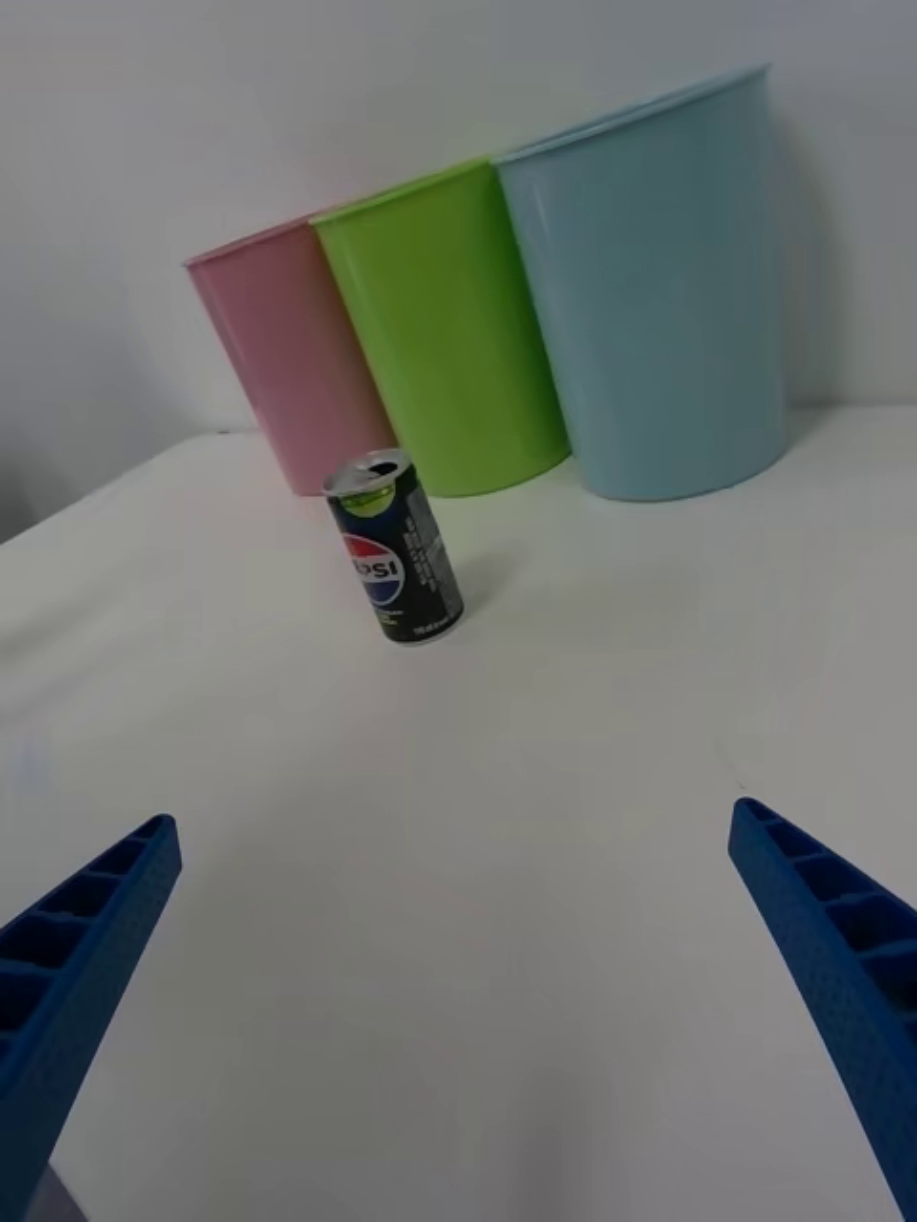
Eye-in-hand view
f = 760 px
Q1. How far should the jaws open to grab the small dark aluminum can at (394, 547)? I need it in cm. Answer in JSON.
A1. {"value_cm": 5.2}

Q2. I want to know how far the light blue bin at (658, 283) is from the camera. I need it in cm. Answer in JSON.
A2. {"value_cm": 42.4}

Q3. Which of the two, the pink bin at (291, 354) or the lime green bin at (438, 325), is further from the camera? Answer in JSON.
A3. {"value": "pink bin"}

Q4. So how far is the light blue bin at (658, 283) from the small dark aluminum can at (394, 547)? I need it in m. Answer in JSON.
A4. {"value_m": 0.212}

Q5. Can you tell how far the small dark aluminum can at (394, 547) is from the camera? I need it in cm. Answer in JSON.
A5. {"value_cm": 40.9}

